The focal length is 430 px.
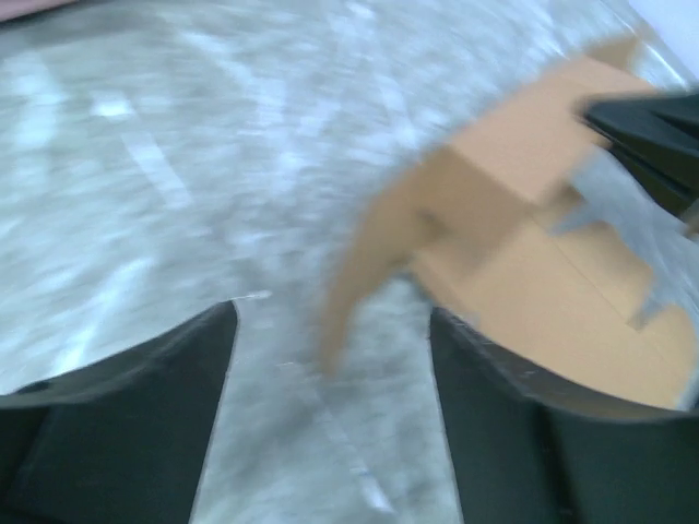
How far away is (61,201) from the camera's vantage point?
25.5 centimetres

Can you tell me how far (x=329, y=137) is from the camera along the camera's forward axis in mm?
326

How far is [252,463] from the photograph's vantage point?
0.776ft

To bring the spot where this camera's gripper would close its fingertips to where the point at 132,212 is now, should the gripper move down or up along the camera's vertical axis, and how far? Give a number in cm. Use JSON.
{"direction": "up", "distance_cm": 5.0}

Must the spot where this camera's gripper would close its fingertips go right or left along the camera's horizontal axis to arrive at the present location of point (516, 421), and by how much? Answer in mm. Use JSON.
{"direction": "right", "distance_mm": 36}

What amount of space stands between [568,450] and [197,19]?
37.8cm

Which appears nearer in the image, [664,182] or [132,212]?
[664,182]

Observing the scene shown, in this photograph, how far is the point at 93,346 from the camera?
0.234 metres

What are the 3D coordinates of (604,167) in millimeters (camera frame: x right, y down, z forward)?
(246, -93, 406)

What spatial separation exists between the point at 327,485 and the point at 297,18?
35.6 cm

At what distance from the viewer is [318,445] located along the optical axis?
0.817 ft

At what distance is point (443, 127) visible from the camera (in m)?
0.363

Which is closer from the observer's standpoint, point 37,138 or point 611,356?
point 37,138

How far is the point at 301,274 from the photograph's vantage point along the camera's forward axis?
28.2 centimetres

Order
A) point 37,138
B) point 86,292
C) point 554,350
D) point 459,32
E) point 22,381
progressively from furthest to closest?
1. point 459,32
2. point 554,350
3. point 37,138
4. point 86,292
5. point 22,381

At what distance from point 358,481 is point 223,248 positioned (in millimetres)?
164

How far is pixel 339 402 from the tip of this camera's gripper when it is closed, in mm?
130

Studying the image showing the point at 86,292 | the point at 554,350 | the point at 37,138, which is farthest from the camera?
the point at 554,350

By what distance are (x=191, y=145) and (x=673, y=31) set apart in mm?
617

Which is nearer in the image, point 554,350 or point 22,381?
point 22,381

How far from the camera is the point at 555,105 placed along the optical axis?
0.254 meters

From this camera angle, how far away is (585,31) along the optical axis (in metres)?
0.477

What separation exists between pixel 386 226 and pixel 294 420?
4.98 inches

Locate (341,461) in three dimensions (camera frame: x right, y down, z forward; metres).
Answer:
(-0.004, 0.115, 0.250)

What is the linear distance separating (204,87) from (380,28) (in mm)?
174

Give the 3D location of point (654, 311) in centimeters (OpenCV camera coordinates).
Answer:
(26.1, 4.0, 36.0)

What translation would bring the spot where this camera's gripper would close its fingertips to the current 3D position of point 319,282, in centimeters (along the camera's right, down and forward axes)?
(-1.3, -0.6, 13.5)
